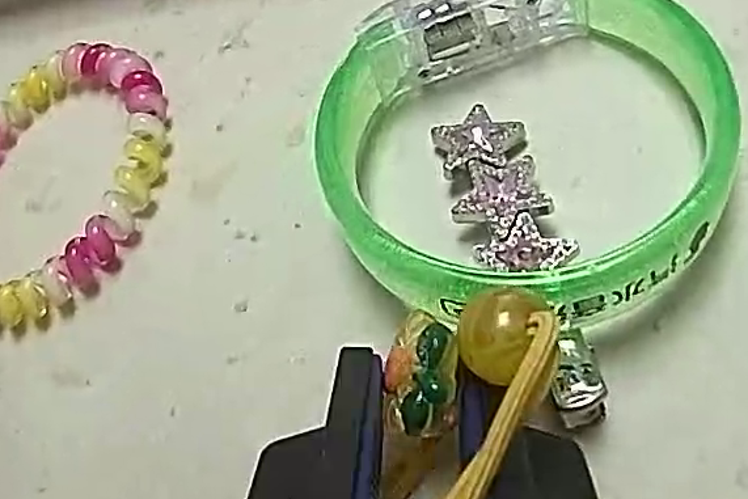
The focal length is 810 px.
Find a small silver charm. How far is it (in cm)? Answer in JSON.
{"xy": [468, 143], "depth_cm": 15.0}
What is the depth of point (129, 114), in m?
0.178
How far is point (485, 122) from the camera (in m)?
0.151
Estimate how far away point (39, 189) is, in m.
0.175
